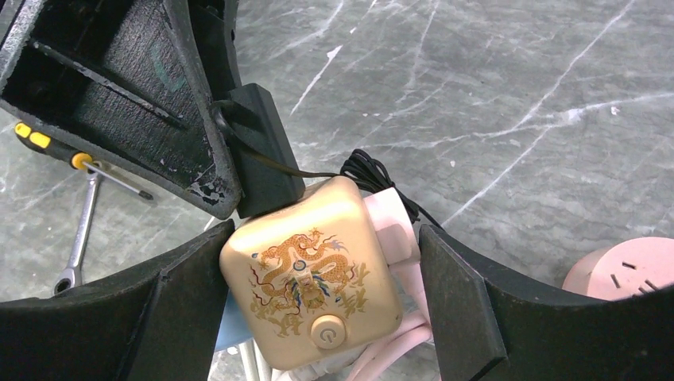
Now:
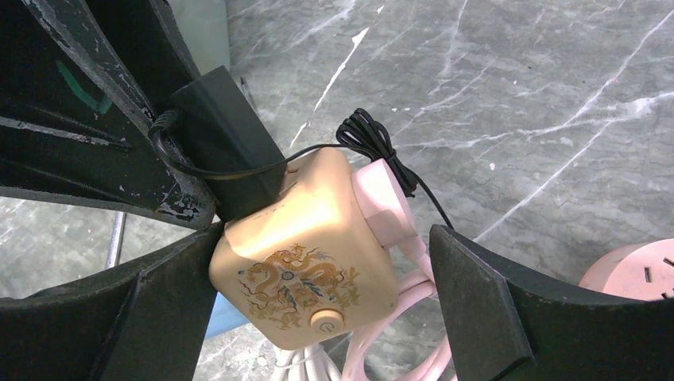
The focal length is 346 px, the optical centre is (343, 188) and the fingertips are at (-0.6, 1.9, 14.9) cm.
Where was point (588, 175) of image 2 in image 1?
[533, 171]
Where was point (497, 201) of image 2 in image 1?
[457, 193]
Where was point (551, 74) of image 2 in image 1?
[500, 88]
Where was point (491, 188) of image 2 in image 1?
[452, 182]
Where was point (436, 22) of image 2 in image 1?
[402, 43]
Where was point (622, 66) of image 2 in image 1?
[556, 83]
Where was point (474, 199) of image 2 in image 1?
[438, 192]
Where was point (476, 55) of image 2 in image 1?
[437, 70]
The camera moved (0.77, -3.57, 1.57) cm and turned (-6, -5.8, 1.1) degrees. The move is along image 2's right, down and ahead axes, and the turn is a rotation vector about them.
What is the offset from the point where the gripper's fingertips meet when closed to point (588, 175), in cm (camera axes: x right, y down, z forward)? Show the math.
In image 1: (533, 171)
Lens distortion: small
With the camera's turn undone = (533, 171) rotated by (6, 5.8, -1.1) degrees = (583, 128)
Disparity in y = 128 - 175 = -47 px
Pixels from centre = 128 - 188 = -60 px
Depth = (focal length × move down - pixels from centre × move ahead) / disparity = (346 × (-3.57) - (-60) × 1.57) / (-47) = (-1235.22 - (-94.2)) / (-47) = -1141.02 / (-47) = 24.3 cm
Right of the camera ≈ 17.5 cm
Down from the camera ≈ -0.9 cm
Offset = (right, down, depth) - fingertips = (17.5, -0.9, 24.3) - (-0.6, 1.9, 14.9) = (18.1, -2.8, 9.4) cm
Between the fingers? no
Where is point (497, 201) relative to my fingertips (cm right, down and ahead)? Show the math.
In image 1: (457, 193)
Lens distortion: small
With the camera's turn undone = (457, 193) rotated by (6, 5.8, -1.1) degrees = (498, 153)
Disparity in y = 153 - 201 = -48 px
Pixels from centre = 153 - 188 = -35 px
Depth = (focal length × move down - pixels from centre × move ahead) / disparity = (346 × (-3.57) - (-35) × 1.57) / (-48) = (-1235.22 - (-54.95)) / (-48) = -1180.27 / (-48) = 24.6 cm
Right of the camera = (x - centre x) × depth / focal length = (497 - 343) × 24.6 / 346 = 10.9 cm
Down from the camera = (y - centre y) × depth / focal length = (201 - 188) × 24.6 / 346 = 0.9 cm
Offset = (right, down, depth) - fingertips = (10.9, 0.9, 24.6) - (-0.6, 1.9, 14.9) = (11.5, -1.0, 9.7) cm
Between the fingers? no
